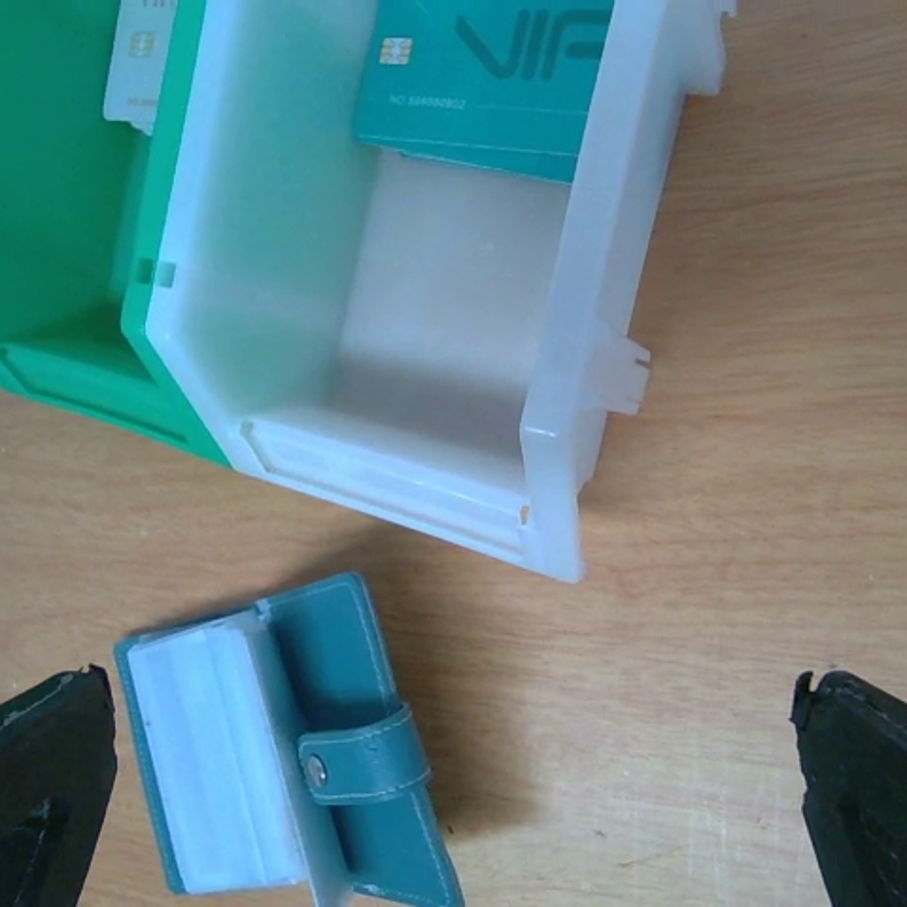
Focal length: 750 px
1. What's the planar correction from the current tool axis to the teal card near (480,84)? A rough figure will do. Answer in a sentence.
To point right at the teal card near (480,84), I need to shift 1 cm to the right and 7 cm up.
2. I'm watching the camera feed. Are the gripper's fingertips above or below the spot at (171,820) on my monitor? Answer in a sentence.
The gripper's fingertips appear above the spot at (171,820) in the photo.
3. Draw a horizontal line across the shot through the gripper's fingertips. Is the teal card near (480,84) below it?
No.
